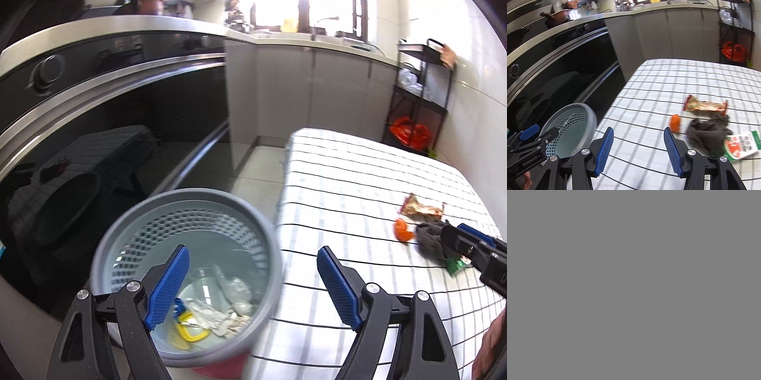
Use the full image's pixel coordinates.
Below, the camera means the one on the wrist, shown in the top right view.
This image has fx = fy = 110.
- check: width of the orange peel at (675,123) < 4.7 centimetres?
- Yes.
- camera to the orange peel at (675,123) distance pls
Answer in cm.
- 23 centimetres.
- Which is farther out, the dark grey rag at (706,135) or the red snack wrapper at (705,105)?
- The red snack wrapper.
